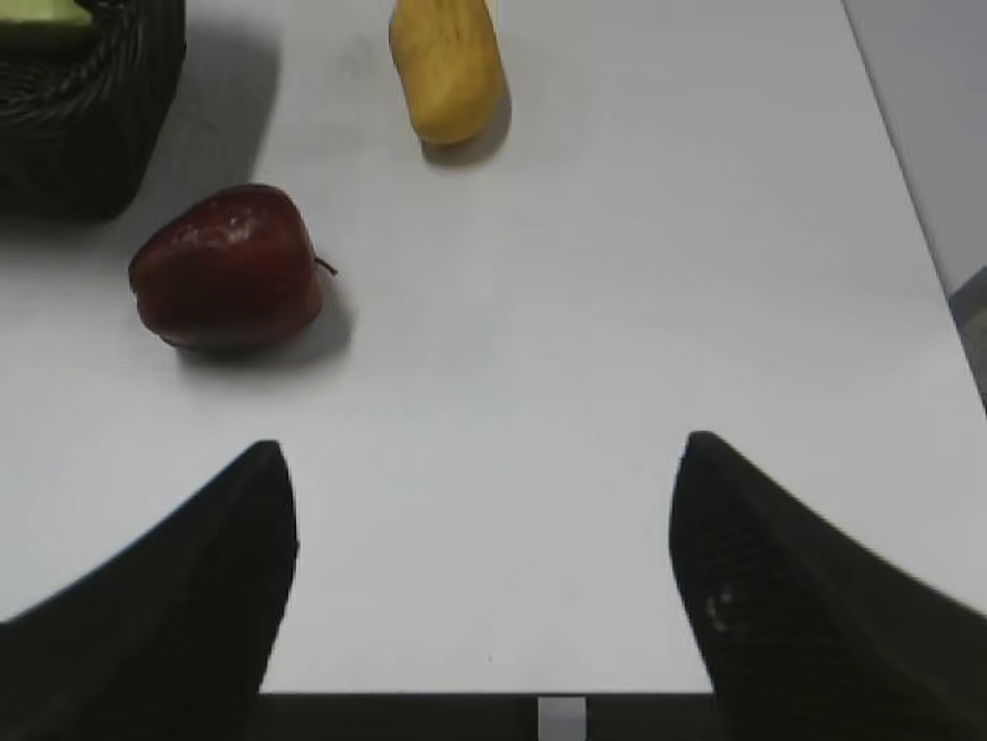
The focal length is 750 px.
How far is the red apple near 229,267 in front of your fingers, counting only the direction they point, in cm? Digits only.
19.6

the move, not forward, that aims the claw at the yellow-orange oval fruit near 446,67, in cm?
left by 1.6 / up by 4.1

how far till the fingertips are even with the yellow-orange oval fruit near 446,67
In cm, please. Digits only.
31.4

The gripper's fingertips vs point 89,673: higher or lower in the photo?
higher

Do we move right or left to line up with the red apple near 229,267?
left

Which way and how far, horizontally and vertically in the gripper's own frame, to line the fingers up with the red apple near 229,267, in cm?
left by 10.2 / down by 2.7

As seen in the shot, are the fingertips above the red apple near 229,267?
no

